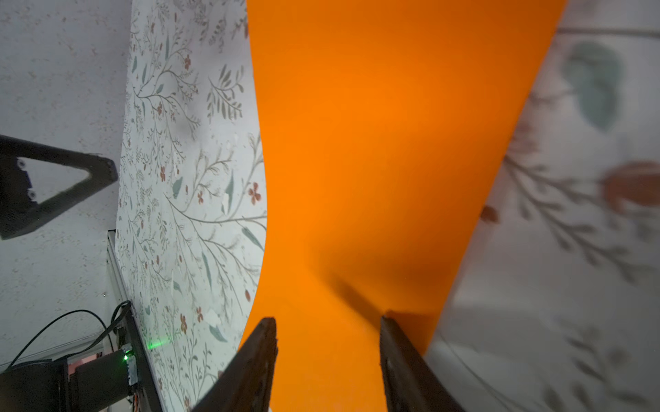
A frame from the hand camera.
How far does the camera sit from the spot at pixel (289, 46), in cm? About 12.9cm.
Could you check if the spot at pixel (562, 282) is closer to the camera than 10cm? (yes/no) Yes.
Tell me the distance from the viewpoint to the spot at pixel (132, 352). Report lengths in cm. About 33.4cm.
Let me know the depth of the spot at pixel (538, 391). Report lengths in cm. About 6.8cm.
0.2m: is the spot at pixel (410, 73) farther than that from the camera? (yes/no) No.
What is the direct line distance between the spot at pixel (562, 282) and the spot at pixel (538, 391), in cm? About 3.2cm.
